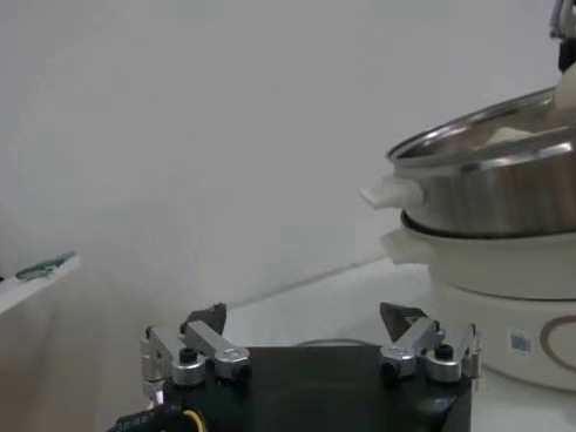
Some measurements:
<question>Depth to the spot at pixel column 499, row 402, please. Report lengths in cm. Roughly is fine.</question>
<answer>approx. 33 centimetres</answer>
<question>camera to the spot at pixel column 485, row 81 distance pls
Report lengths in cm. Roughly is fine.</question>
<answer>approx. 68 centimetres</answer>
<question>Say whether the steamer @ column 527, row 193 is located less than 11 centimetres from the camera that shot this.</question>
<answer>no</answer>
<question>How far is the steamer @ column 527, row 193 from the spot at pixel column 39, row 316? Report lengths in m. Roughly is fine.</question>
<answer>approx. 0.86 metres</answer>
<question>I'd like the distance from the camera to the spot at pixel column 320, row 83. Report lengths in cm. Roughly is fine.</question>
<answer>approx. 68 centimetres</answer>
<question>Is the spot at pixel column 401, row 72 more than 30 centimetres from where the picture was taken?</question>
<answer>yes</answer>
